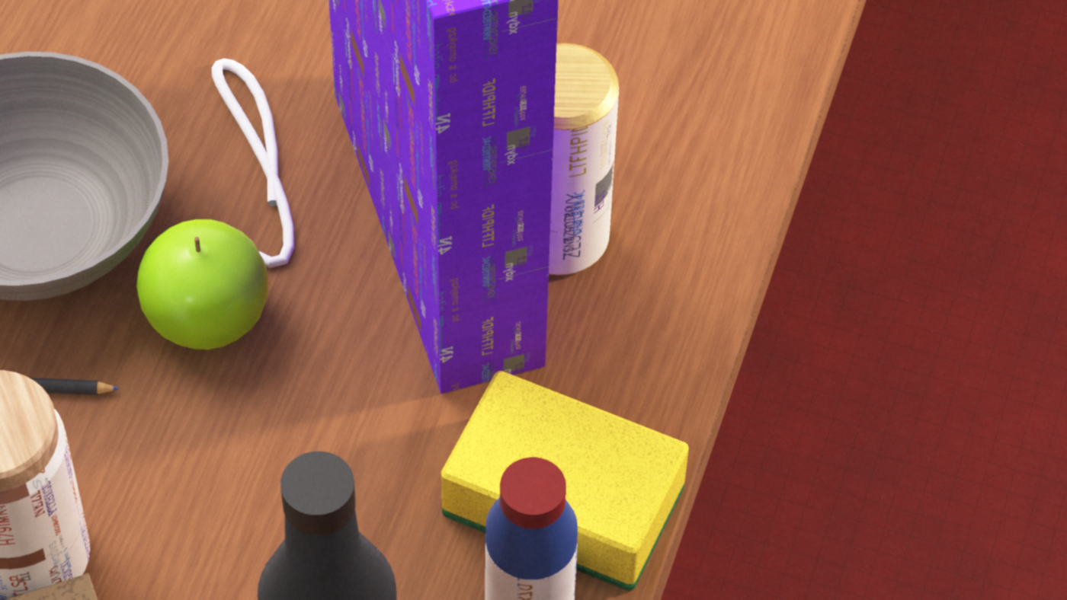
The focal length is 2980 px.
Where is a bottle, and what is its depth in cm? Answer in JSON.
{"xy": [531, 535], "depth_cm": 134.3}
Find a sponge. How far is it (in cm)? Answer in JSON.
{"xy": [594, 461], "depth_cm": 143.7}
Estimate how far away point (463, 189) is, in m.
1.36
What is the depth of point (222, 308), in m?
1.48
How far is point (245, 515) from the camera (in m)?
1.47
